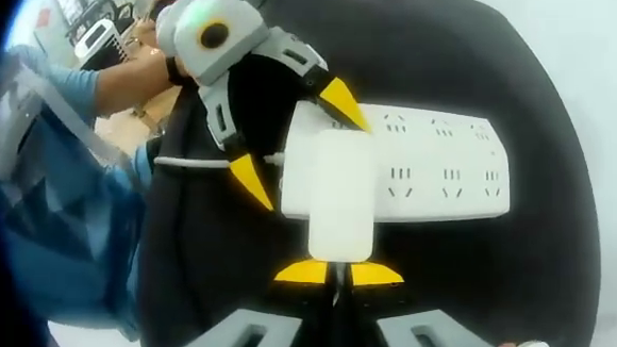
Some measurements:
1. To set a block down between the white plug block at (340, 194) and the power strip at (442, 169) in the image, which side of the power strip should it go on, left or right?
left
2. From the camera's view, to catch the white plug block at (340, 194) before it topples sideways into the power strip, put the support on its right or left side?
right
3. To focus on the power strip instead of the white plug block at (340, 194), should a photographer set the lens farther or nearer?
farther
